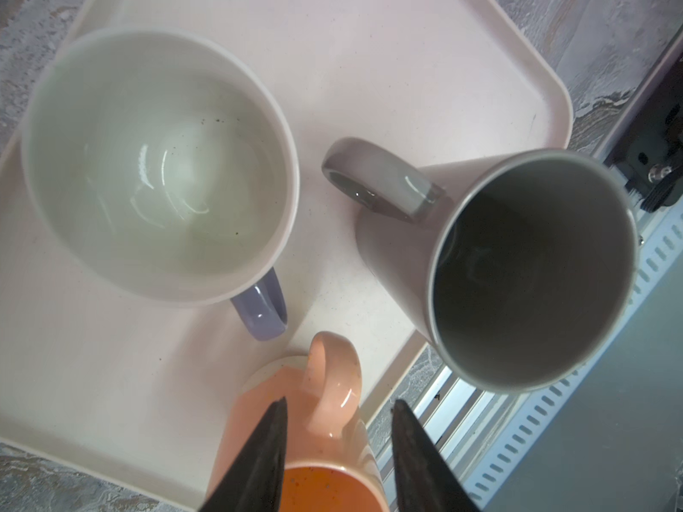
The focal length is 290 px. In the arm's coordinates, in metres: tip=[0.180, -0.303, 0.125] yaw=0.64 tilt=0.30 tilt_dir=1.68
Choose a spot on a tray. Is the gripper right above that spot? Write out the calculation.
Tray: pixel (91, 376)
Going straight down, the gripper lands at: (319, 334)
Gap right in the picture ≈ -0.147 m
Gap up in the picture ≈ -0.045 m
Picture right, in the arm's axes = (cos(yaw), sin(yaw)) = (cos(0.64), sin(0.64)) = (0.802, 0.597)
Picture up, in the arm's axes = (-sin(yaw), cos(yaw)) = (-0.597, 0.802)
Move = gap right × picture right + gap up × picture up = -0.147 × (0.802, 0.597) + (-0.045) × (-0.597, 0.802) = (-0.091, -0.124) m
Target = tip + move = (0.180, -0.303) + (-0.091, -0.124) = (0.089, -0.427) m
Distance to move = √((-0.091)² + (-0.124)²) = 0.154 m
Lined up (within 0.02 m)? 0.154 ≥ 0.02, so no
